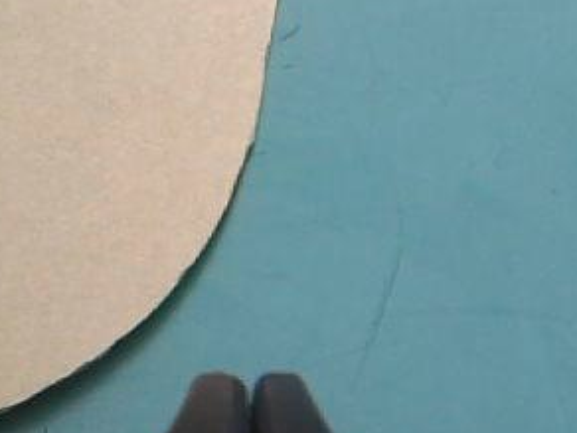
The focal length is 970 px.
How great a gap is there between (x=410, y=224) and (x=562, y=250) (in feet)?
0.125

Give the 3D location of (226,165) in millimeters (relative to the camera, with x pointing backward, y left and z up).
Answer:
(-247, 16, 13)

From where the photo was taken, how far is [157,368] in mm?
226

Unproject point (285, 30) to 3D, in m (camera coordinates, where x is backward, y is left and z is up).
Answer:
(-0.265, 0.001, 0.051)

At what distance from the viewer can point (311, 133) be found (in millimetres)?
254

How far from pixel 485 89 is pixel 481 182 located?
2.8 centimetres

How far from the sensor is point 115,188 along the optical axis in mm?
241

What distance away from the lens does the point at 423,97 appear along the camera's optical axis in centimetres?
26.2

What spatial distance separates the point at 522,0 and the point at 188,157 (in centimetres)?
10.6

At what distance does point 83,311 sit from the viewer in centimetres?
22.7

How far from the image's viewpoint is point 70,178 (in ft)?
0.788

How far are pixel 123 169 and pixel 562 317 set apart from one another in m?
0.113

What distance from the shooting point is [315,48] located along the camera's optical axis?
264 millimetres

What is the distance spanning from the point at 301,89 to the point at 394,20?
0.035 metres

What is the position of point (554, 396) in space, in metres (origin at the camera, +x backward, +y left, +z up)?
(-0.233, -0.061, -0.042)

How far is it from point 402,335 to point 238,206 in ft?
0.167

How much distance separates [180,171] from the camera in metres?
0.245

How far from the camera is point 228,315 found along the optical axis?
9.16 inches
